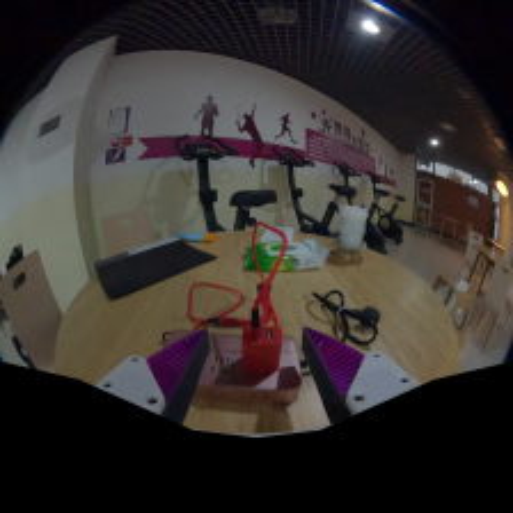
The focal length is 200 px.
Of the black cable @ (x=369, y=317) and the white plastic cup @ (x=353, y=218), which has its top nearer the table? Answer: the black cable
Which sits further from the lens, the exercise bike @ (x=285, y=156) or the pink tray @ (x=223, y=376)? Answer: the exercise bike
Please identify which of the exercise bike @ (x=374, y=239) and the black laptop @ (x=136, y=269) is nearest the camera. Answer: the black laptop
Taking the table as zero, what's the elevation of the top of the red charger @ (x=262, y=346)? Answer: 3.3 inches
